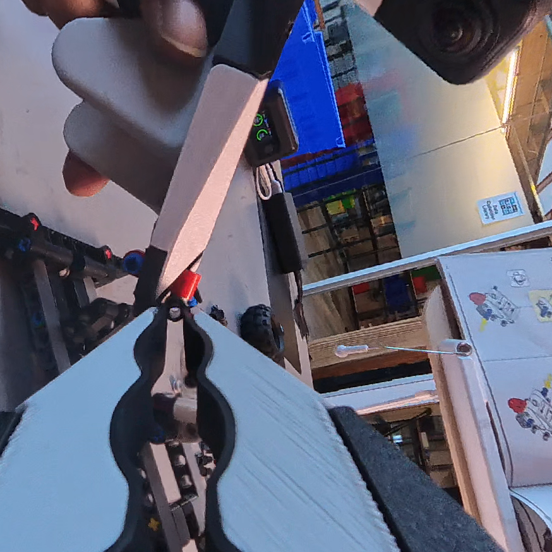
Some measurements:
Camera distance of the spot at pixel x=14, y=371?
~16.1 centimetres

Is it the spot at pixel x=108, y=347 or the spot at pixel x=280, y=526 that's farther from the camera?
the spot at pixel x=108, y=347

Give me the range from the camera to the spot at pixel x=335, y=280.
~450.5 centimetres

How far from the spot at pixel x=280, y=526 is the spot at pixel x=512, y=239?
~447.2 centimetres

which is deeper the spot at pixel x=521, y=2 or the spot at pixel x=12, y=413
the spot at pixel x=521, y=2

